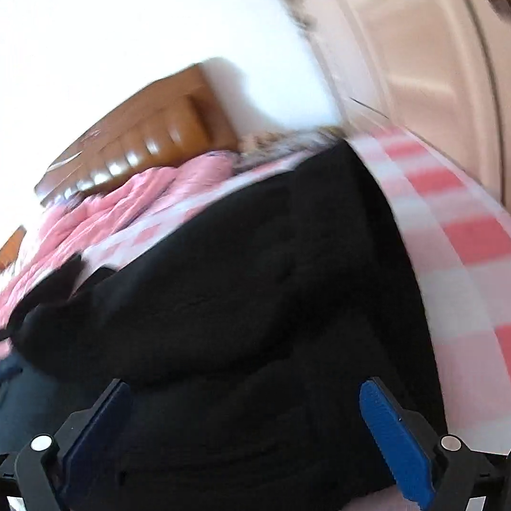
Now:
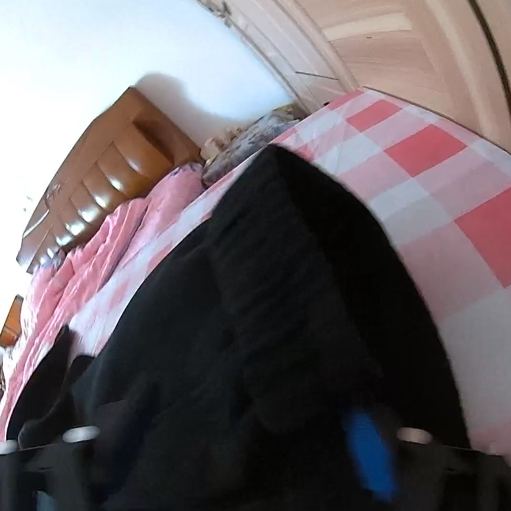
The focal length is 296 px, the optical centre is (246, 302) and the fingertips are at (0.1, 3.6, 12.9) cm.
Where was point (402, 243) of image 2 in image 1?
[402, 233]
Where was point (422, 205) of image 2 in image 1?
[421, 213]
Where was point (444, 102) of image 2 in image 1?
[460, 153]
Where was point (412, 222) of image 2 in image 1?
[412, 221]
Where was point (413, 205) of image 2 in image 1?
[415, 212]
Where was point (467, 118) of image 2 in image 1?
[474, 168]
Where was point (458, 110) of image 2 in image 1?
[469, 162]
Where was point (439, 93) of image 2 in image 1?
[459, 146]
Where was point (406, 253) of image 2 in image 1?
[405, 236]
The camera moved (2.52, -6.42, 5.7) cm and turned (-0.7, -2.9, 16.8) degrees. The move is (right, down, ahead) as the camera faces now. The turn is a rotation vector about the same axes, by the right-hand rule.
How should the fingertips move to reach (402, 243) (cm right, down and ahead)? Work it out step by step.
Match in image 1: (402, 233)
Lens distortion: too large to triangulate
Depth: about 15.8 cm
Right of the camera: about 9.4 cm
Down from the camera: about -3.6 cm
From the fingertips = (right, down, depth) - fingertips = (9.4, -3.6, 15.8) - (0.1, 3.6, 12.9) = (9.3, -7.2, 2.9) cm
Between the fingers? no
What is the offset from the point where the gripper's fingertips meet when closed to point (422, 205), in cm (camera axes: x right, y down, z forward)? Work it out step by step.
Match in image 1: (421, 213)
Lens distortion: too large to triangulate
Depth: about 16.0 cm
Right of the camera: about 11.4 cm
Down from the camera: about -6.3 cm
From the fingertips = (right, down, depth) - fingertips = (11.4, -6.3, 16.0) - (0.1, 3.6, 12.9) = (11.3, -9.9, 3.1) cm
Between the fingers? no
